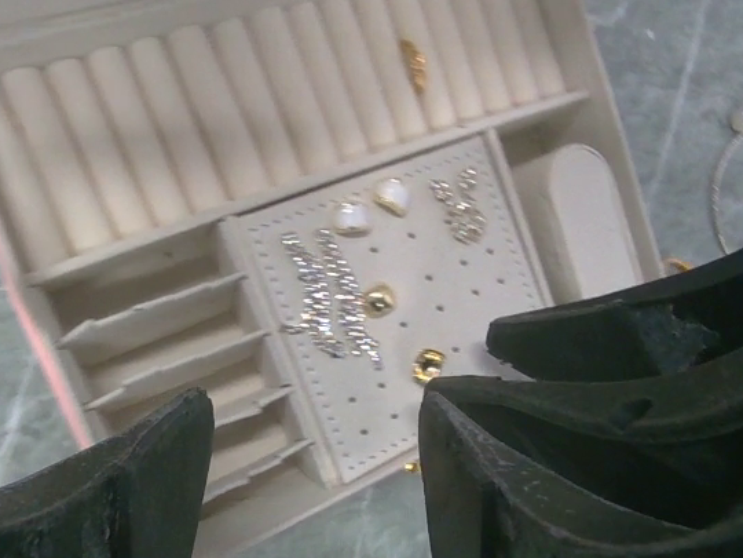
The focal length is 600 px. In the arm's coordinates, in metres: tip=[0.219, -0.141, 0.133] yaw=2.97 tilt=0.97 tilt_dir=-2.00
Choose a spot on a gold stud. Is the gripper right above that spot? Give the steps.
Gold stud: pixel (431, 358)
Spot straight below the gripper: (262, 387)
Offset right in the image ~ 0.059 m
Offset up in the image ~ 0.010 m
Image right, in the arm's axes = (cos(yaw), sin(yaw)) = (cos(2.97), sin(2.97)) = (-0.985, 0.171)
Image up, in the arm's axes = (-sin(yaw), cos(yaw)) = (-0.171, -0.985)
Move = offset right * image right + offset up * image up = 0.059 * (-0.985, 0.171) + 0.010 * (-0.171, -0.985) = (-0.060, 0.000) m
New position = tip + move = (0.219, -0.141) + (-0.060, 0.000) = (0.159, -0.141) m
Length of the move = sqrt((-0.060)**2 + 0.000**2) = 0.060 m
Lined up (within 0.02 m)? 0.060 >= 0.02, so no
